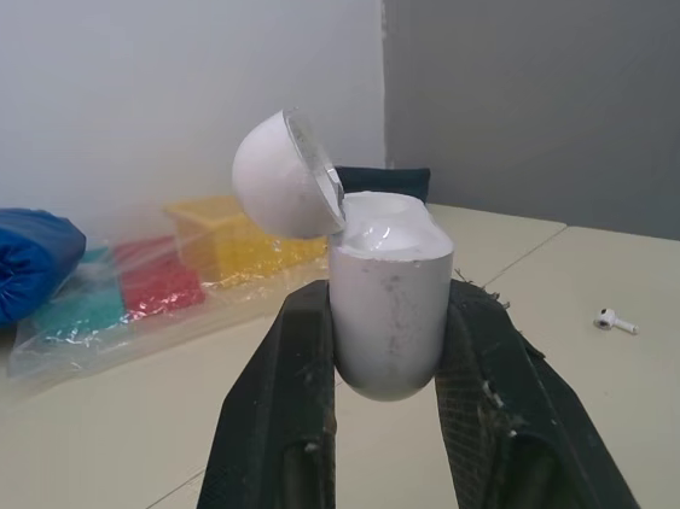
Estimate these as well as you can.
Give a pixel on the scale, and its distance along the optical axis in centimetres. -> Not visible.
At which pixel can you see the lid, and how far away, in centimetres? -> [282, 189], 7.1 cm
Which sits further from the lens, the surface at [411, 110] or the earbud case? -> surface at [411, 110]
Depth of the surface at [5, 306] from the viewer in centimetres? Just the number. -> 40.0
